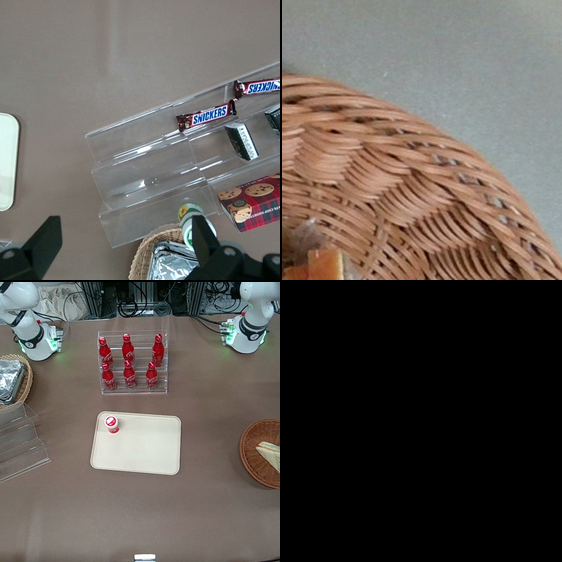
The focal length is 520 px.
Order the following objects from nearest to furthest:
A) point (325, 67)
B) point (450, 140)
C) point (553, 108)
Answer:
1. point (450, 140)
2. point (325, 67)
3. point (553, 108)

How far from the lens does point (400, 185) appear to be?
0.193 meters

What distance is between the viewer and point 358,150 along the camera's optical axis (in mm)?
181

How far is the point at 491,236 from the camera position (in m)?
0.197

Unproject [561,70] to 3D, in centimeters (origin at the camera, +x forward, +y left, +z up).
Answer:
(25.3, -6.1, 3.0)

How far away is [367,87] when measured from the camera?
22.0 centimetres

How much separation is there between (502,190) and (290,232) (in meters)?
0.081

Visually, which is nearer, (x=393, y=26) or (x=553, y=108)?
(x=393, y=26)

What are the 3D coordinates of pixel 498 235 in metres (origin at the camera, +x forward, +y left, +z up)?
(0.194, -0.027, -0.035)

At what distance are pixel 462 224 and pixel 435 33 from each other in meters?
0.083

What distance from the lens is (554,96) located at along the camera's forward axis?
25.3cm

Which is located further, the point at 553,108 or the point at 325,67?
the point at 553,108

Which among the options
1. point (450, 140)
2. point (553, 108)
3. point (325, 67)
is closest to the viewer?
point (450, 140)

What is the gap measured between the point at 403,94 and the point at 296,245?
0.078 meters

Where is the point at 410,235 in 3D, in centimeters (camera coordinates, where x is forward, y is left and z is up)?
(21.0, 0.5, -3.9)

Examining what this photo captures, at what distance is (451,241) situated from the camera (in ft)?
0.678

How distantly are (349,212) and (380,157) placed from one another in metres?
0.032

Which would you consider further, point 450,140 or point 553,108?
point 553,108

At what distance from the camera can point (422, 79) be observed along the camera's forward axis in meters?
0.229

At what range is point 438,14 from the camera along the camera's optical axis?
0.229m

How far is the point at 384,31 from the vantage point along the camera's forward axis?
0.724 ft

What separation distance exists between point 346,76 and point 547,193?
0.111m

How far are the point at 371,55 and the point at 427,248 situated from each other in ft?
0.271
